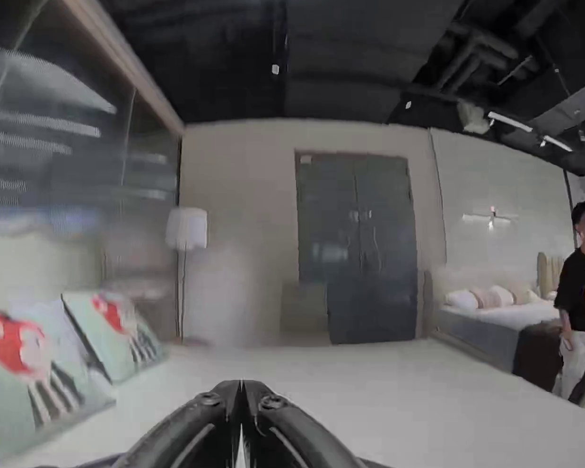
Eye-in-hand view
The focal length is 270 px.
The camera is separated from the spot at <431, 255> by 10 feet.
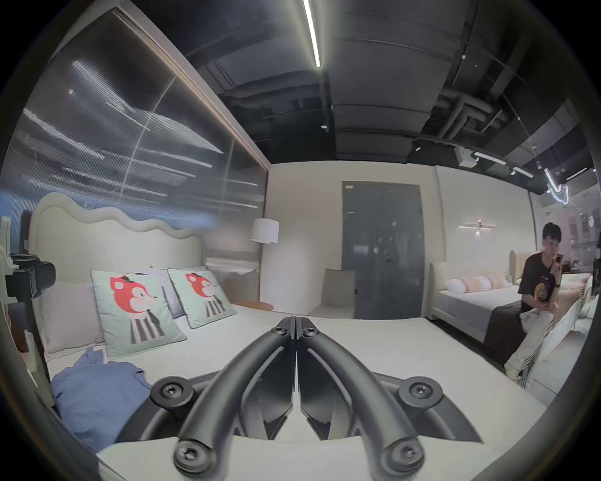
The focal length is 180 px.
The camera is separated from the spot at <413, 288> by 8 feet.
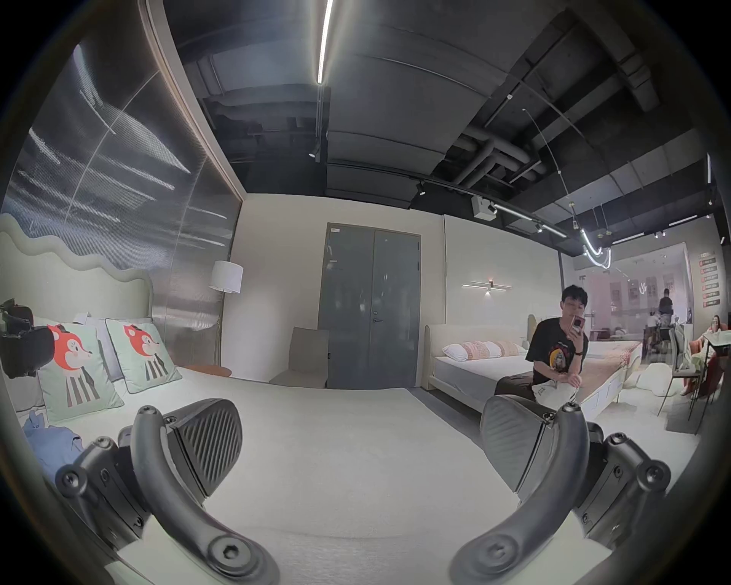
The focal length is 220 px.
The camera is separated from the spot at <443, 350> by 9 feet.
